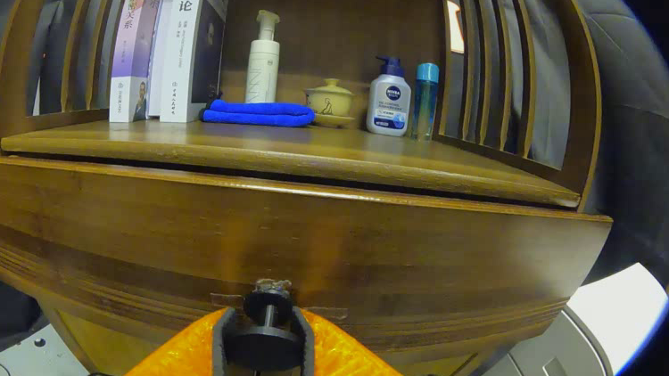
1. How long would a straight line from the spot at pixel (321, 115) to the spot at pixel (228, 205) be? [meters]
0.29 meters
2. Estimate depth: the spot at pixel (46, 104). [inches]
19 inches
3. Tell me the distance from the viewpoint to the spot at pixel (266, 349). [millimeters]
107 millimeters
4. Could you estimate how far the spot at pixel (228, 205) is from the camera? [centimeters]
14 centimeters
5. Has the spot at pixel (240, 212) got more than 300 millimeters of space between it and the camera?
no
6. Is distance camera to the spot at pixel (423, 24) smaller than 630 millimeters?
yes
